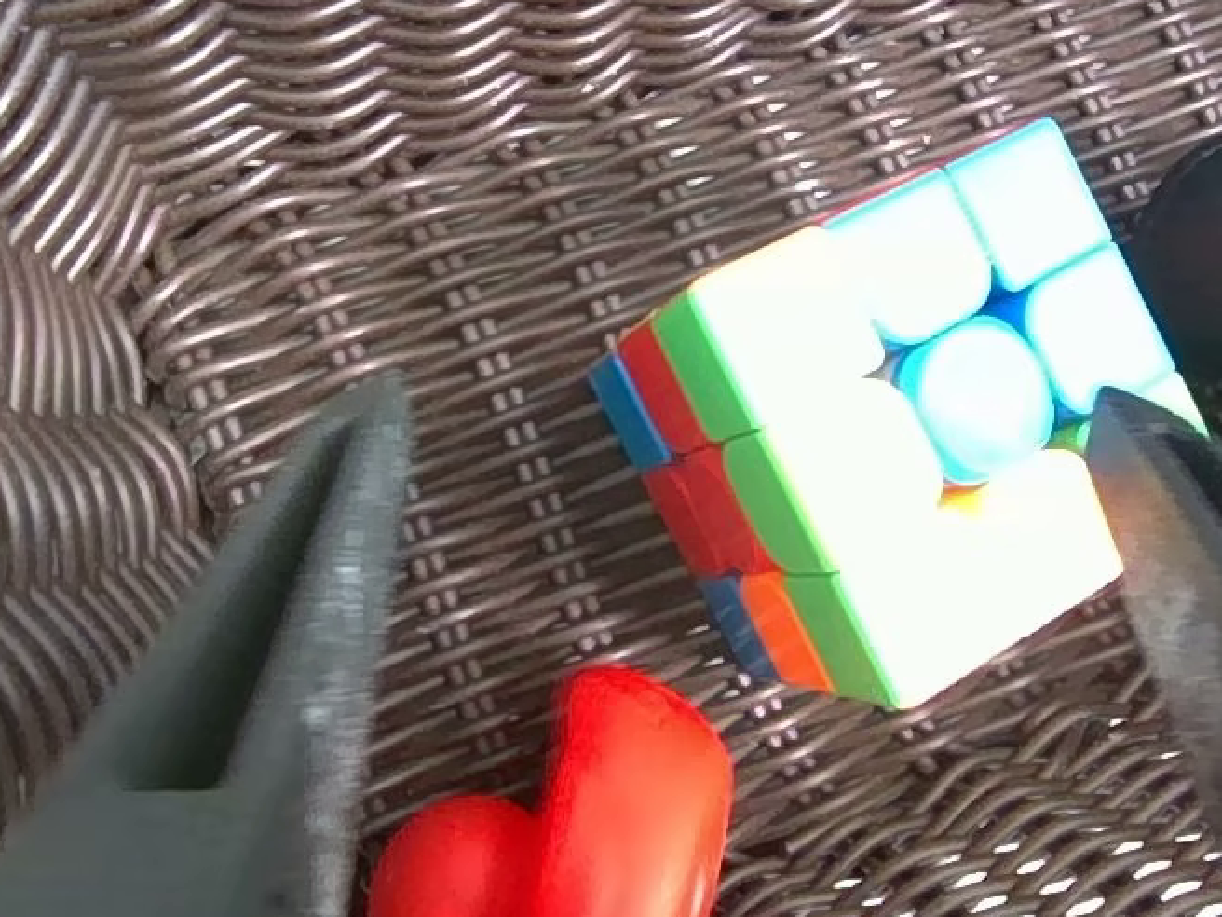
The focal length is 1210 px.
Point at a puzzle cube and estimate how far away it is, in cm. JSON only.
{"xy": [855, 384], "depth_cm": 14.4}
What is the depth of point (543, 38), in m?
0.18
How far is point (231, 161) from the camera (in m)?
0.18
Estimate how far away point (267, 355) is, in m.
0.19
